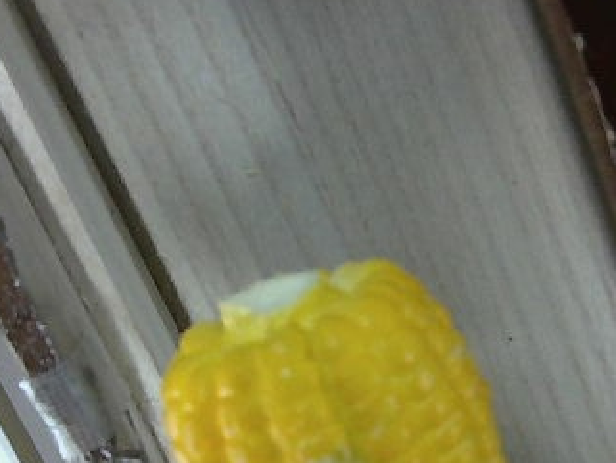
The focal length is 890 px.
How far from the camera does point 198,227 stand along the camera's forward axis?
0.848 feet

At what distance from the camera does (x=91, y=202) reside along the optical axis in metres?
0.233

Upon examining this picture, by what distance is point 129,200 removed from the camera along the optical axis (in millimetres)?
257

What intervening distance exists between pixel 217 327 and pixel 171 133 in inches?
5.00

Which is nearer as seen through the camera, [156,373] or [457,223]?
[156,373]

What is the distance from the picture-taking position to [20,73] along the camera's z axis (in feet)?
0.736

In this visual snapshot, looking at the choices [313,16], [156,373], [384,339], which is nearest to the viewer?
[384,339]

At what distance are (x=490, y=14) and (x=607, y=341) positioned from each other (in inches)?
4.03

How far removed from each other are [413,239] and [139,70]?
92 mm

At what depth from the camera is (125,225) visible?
257mm

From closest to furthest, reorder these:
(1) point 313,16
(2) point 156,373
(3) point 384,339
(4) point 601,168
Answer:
1. (3) point 384,339
2. (4) point 601,168
3. (2) point 156,373
4. (1) point 313,16

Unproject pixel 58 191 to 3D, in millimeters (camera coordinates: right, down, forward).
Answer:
(-61, -10, 219)

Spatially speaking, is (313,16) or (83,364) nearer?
(83,364)

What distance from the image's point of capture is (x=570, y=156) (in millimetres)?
259

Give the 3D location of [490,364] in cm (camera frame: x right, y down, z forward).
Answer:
(5.5, 4.0, 26.7)

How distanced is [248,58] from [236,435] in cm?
15.0

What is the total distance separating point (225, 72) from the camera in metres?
0.254

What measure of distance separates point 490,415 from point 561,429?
0.468 ft

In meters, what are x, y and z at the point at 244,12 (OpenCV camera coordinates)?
(-0.018, -0.060, 0.253)

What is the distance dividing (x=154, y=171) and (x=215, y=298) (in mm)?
40

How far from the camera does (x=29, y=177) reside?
0.714ft

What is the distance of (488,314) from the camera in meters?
0.265

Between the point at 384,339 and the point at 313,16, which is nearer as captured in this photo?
the point at 384,339
